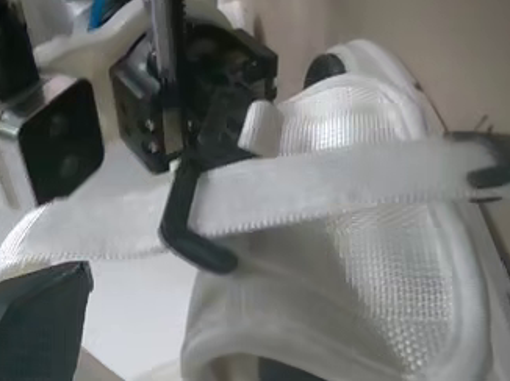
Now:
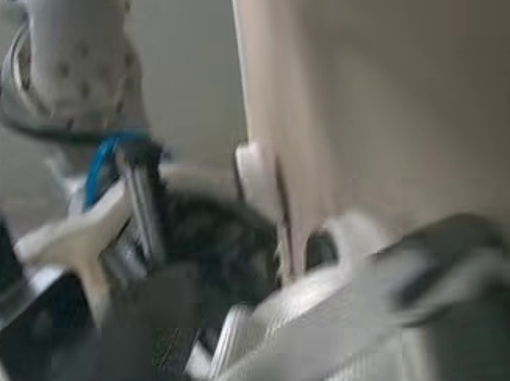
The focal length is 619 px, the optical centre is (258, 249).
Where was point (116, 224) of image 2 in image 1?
[130, 38]
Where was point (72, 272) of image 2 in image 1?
[86, 81]
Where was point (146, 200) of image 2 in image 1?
[165, 13]
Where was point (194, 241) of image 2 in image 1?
[200, 63]
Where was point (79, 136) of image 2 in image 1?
out of view
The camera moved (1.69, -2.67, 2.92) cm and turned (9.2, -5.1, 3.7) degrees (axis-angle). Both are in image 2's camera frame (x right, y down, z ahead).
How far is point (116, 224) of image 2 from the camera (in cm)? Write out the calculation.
In image 1: (130, 38)
Lens distortion: small
Without the rotation = (130, 38) rotated by (-9.2, 5.1, -3.7) degrees = (181, 153)
Parallax in y = 153 − 224 = -71 px
Pixels from centre = 153 − 249 = -96 px
Depth = (focal length × move down − pixels from centre × move ahead) / parallax = (619 × (-2.67) − (-96) × 2.92) / (-71) = (-1652.73 − (-280.32)) / (-71) = -1372.41 / (-71) = 19.3 cm
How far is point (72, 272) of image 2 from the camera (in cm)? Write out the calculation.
In image 1: (86, 81)
Lens distortion: small
Without the rotation = (86, 81) rotated by (-9.2, 5.1, -3.7) degrees = (141, 195)
Parallax in y = 195 − 272 = -77 px
Pixels from centre = 195 − 249 = -54 px
Depth = (focal length × move down − pixels from centre × move ahead) / parallax = (619 × (-2.67) − (-54) × 2.92) / (-77) = (-1652.73 − (-157.68)) / (-77) = -1495.05 / (-77) = 19.4 cm
